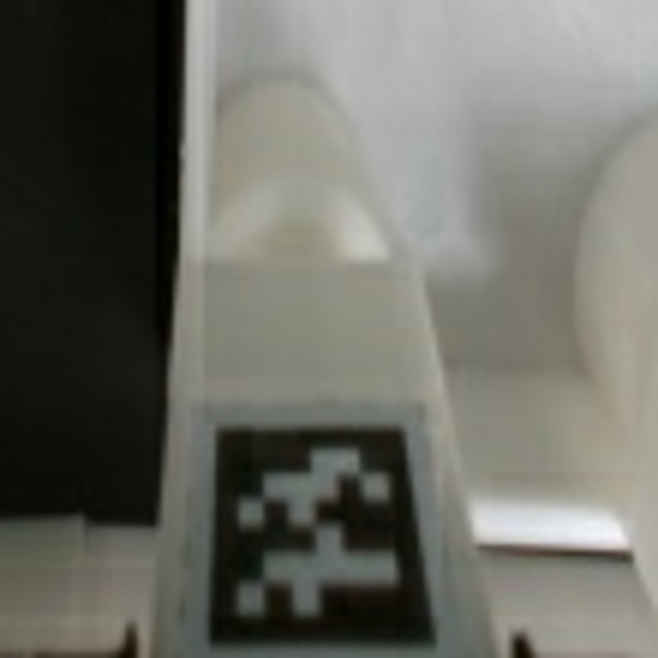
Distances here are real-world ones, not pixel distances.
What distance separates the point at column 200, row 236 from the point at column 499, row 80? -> about 5.9 centimeters
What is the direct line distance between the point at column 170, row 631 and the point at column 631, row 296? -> about 10.1 centimeters
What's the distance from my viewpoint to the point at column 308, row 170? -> about 13.4 centimeters
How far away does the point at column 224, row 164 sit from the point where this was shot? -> about 13.9 centimeters
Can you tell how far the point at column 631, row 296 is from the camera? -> about 15.2 centimeters
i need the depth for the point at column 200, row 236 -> about 13.1 centimeters
